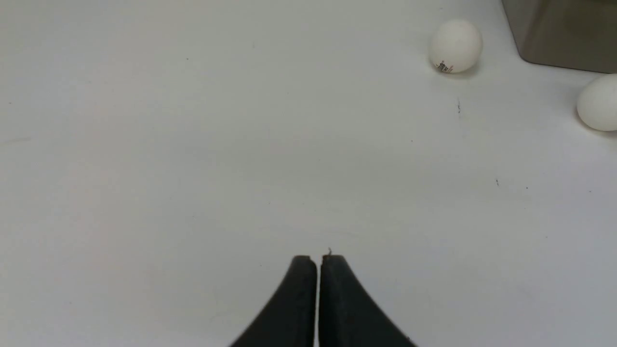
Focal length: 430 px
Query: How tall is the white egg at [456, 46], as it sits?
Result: 3.7 cm
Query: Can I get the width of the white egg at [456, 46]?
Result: 3.9 cm
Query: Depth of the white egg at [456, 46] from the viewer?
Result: 32.3 cm
